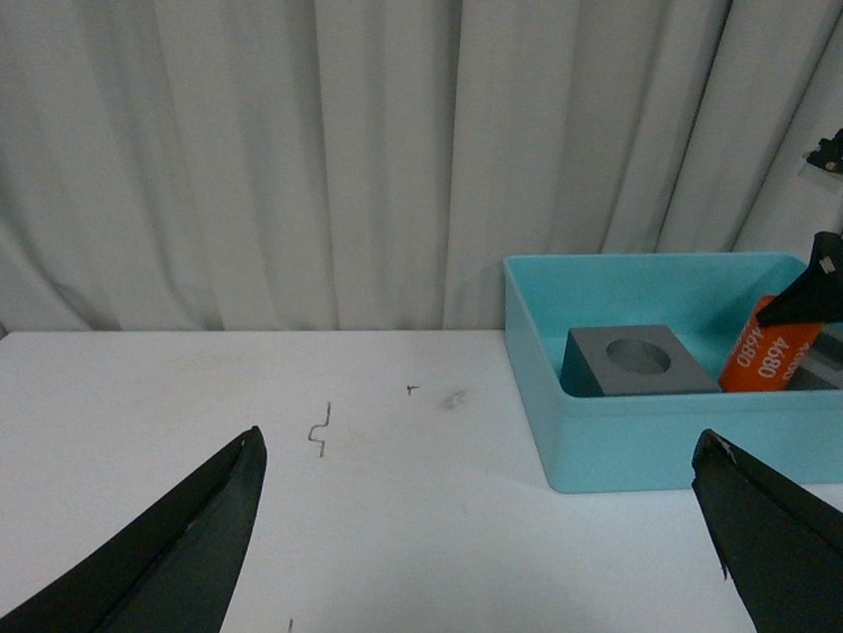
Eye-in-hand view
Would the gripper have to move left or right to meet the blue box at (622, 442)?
right

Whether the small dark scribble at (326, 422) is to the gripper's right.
no

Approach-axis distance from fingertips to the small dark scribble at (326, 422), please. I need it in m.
0.300 m

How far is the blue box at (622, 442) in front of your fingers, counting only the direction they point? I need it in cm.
20.5 cm

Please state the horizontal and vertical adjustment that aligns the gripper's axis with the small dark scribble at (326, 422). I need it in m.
left 0.096 m, then down 0.254 m

